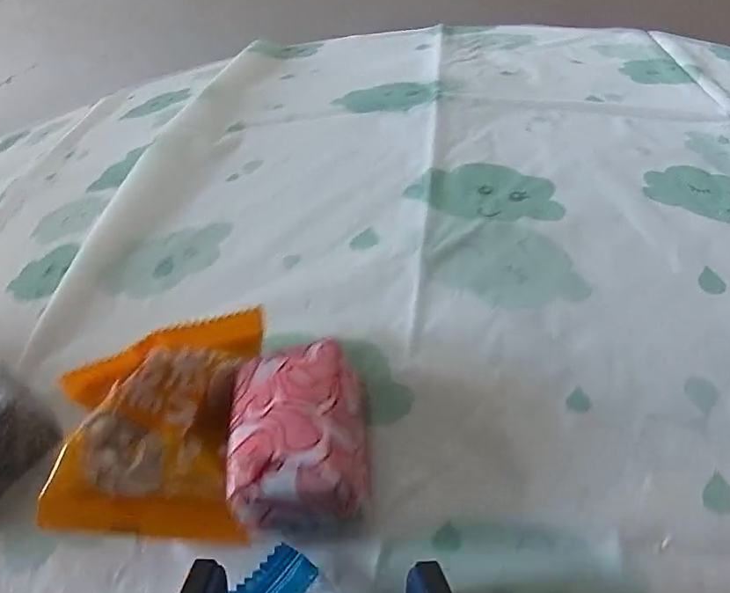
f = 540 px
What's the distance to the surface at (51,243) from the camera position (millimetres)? Maybe 289 mm.
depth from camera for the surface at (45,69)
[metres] Approximately 1.151 m.
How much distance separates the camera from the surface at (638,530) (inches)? Close to 4.6 in.
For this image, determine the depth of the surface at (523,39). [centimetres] I'd estimate 36.6 cm.
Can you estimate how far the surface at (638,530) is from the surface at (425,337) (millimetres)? About 89 mm, straight-line.
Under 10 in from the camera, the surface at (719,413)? Yes
